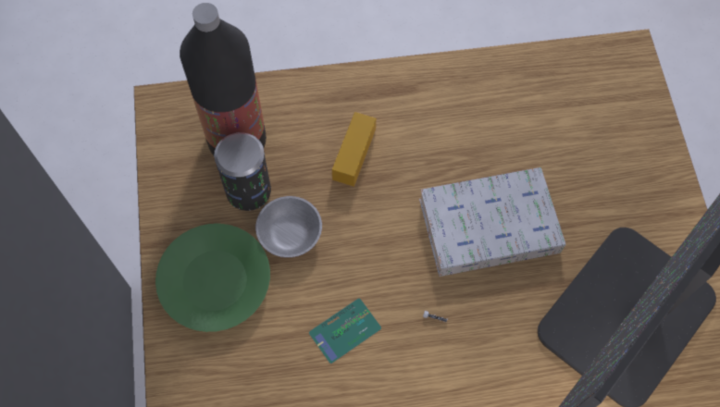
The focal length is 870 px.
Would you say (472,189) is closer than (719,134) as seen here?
Yes

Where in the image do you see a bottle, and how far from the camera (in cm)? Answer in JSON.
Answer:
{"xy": [221, 78], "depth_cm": 107.4}

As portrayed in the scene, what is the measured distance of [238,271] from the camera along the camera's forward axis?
3.991 ft

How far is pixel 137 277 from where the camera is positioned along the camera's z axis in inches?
86.34

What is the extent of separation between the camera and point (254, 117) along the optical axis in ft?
3.94

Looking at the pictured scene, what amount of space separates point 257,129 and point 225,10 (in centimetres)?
138.7

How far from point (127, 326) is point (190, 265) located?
0.94 m

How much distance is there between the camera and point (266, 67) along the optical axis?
2.45 meters

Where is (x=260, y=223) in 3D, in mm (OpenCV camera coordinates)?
(-140, 28, 1227)

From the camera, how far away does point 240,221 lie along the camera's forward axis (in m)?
1.25

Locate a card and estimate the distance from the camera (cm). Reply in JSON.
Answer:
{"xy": [344, 330], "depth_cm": 118.7}

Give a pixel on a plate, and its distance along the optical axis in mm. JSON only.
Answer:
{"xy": [212, 277], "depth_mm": 1212}

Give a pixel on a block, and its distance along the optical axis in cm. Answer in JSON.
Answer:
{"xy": [353, 149], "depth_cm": 126.1}

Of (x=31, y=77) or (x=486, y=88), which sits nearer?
(x=486, y=88)

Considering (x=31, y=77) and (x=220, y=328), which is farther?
(x=31, y=77)

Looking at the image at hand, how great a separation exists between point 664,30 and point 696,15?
11.2 cm

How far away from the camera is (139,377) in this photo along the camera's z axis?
2.09m

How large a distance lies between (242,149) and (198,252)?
0.17 meters

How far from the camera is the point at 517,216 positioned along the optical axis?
48.16 inches

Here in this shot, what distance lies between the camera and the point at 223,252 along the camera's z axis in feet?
4.03

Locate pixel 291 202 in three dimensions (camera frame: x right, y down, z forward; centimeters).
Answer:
(-9.8, -0.2, 124.3)
